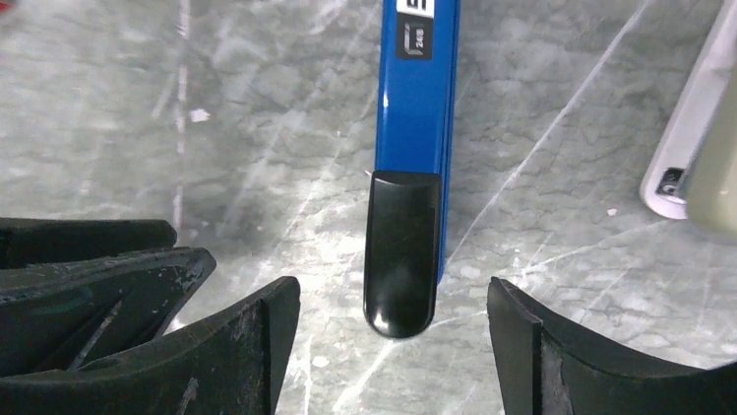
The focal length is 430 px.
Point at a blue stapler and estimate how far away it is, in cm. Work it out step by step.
Position in the image: (420, 24)
Edges: (375, 166), (449, 170)
Apparent size = sqrt((449 - 375)**2 + (170 - 166)**2) = 74 px
Real size ~ 2.7 cm
Distance from the camera = focal length * real size / apparent size = 430 * 2.7 / 74 = 15.7 cm
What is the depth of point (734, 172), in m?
0.14
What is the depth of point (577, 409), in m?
0.07
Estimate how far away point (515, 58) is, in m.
0.19
